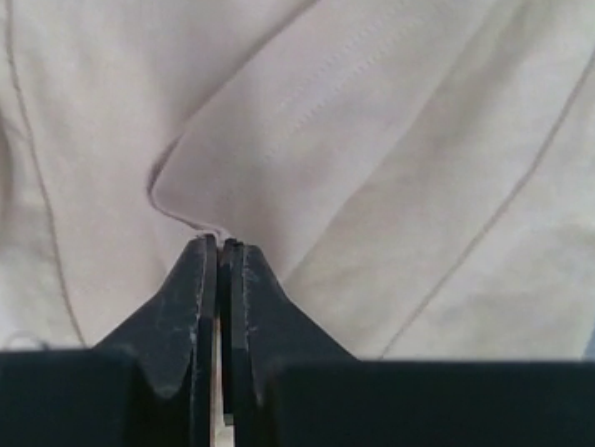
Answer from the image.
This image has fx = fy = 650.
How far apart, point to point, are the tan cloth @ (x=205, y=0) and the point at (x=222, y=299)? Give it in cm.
About 11.2 cm apart.

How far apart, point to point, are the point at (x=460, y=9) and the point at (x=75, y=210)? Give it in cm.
About 12.3 cm apart.

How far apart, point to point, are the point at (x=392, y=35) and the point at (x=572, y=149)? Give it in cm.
About 5.8 cm apart.

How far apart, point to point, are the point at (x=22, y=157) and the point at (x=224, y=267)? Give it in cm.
About 10.0 cm apart.

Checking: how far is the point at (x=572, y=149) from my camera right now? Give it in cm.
I'd say 18.3 cm.

